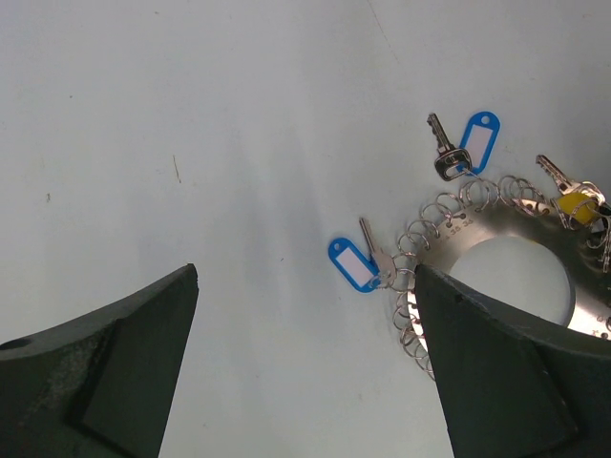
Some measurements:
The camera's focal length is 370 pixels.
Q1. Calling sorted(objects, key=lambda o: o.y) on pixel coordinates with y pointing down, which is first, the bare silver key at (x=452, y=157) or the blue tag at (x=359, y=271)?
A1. The bare silver key.

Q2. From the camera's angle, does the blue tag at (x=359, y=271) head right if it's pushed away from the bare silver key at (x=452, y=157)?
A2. No.

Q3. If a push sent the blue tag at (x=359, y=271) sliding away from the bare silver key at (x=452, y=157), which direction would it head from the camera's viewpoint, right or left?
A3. Left.

